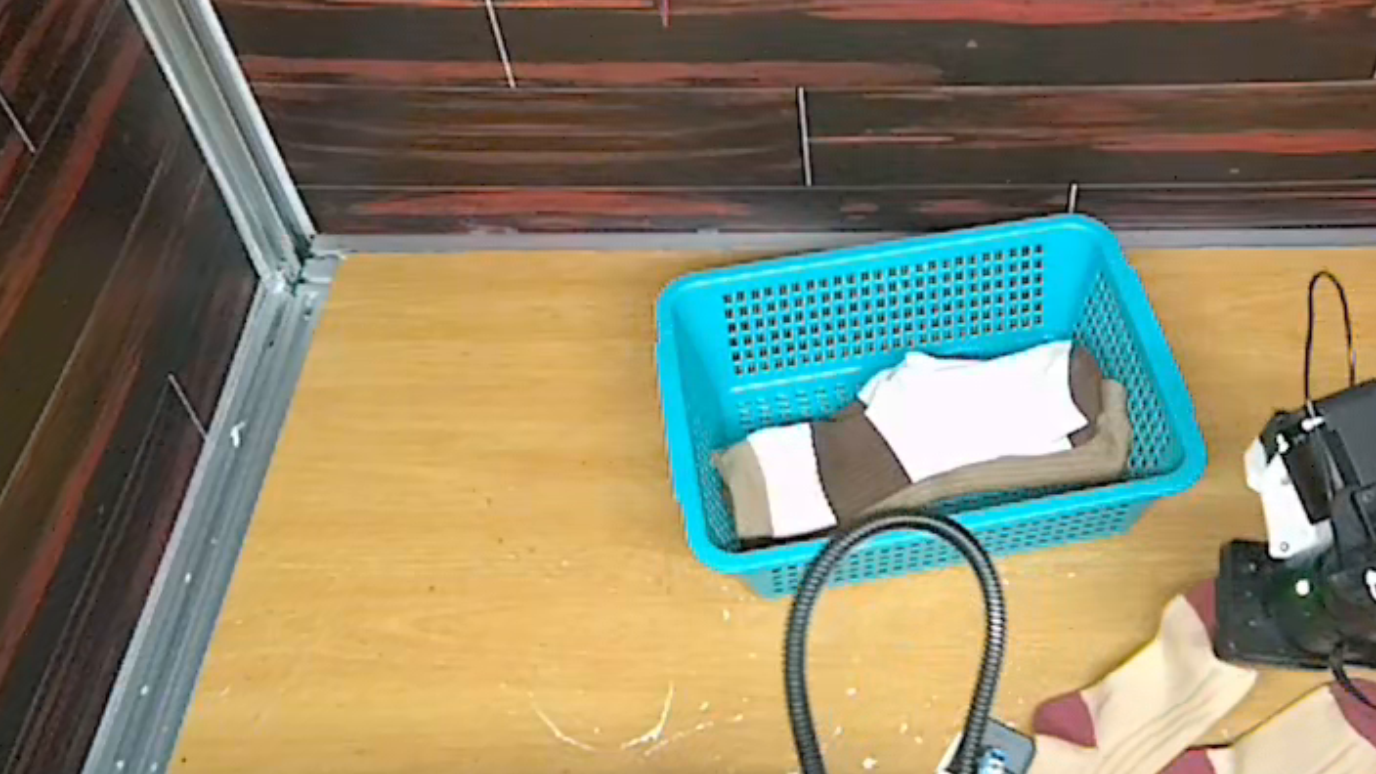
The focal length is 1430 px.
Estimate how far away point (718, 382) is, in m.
1.108
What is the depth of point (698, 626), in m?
1.000
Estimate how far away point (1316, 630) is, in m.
0.761
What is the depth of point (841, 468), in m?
1.016
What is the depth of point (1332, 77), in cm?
111.3
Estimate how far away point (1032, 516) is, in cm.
96.6
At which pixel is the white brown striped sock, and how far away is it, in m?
(952, 409), 1.051 m
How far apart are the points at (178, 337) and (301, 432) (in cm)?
12.2
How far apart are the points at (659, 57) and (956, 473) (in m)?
0.386
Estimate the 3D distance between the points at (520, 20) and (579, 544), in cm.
39.1
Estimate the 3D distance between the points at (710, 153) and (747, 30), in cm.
13.9
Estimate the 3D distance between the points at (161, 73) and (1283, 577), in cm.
88.4
